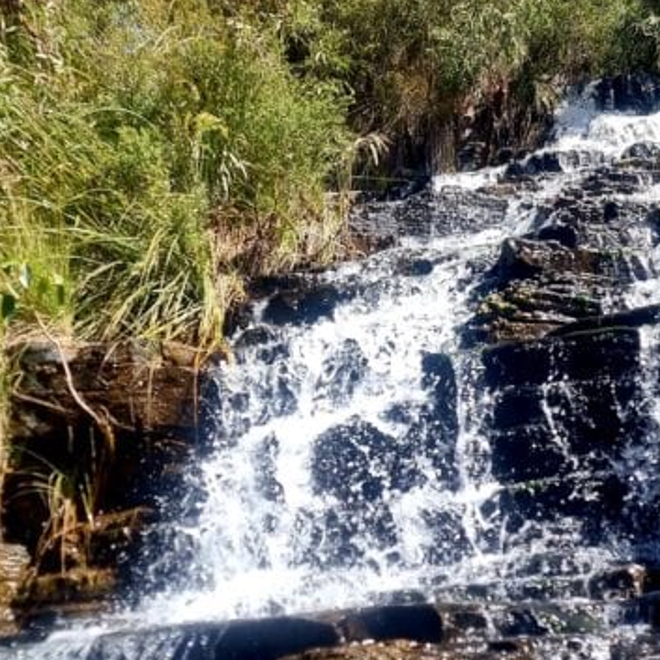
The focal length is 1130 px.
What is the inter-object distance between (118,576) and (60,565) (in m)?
0.38

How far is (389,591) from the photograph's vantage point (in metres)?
6.01

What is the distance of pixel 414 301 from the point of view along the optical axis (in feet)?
28.4

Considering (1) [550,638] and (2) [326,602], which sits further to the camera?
(2) [326,602]

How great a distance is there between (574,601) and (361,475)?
2.06m

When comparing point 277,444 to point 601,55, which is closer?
point 277,444

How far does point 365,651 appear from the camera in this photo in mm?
4690

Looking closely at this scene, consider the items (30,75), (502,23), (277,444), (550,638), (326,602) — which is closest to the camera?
(550,638)

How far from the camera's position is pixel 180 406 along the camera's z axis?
708 cm

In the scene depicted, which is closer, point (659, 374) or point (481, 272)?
point (659, 374)

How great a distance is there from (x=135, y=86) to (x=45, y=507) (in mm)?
3818

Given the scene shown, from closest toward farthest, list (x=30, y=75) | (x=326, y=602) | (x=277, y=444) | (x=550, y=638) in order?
(x=550, y=638) < (x=326, y=602) < (x=277, y=444) < (x=30, y=75)

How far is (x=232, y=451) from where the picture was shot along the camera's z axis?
7.14m

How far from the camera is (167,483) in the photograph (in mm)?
6864

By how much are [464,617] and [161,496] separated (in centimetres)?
252

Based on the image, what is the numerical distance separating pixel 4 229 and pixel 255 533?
99.5 inches

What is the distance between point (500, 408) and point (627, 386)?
31.1 inches

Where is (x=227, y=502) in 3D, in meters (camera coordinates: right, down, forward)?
(-0.62, 1.04, 6.83)

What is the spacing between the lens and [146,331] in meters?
7.10

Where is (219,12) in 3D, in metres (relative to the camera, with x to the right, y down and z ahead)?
(-1.24, -3.58, 12.87)

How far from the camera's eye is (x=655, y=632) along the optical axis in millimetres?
4720

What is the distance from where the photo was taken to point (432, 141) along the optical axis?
547 inches

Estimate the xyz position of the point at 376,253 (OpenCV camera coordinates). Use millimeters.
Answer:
(426, -692, 10261)
